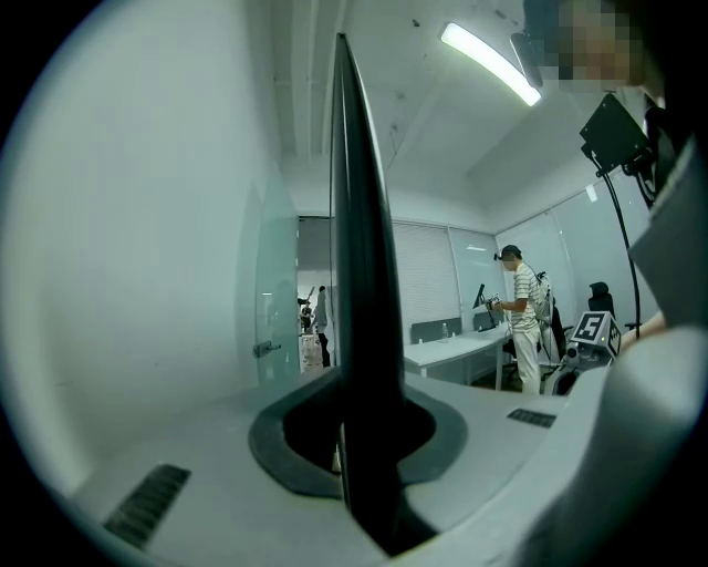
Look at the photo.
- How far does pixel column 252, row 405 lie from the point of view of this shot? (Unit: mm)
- Around 60 mm.
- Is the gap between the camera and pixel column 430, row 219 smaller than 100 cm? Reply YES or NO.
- NO.
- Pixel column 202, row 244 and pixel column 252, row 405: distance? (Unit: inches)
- Roughly 28.0 in in a straight line.
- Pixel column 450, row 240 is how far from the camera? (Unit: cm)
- Looks like 223.0 cm.
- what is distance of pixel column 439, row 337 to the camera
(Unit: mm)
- That's 1890 mm.
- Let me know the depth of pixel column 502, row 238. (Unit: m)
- Close to 2.237 m.
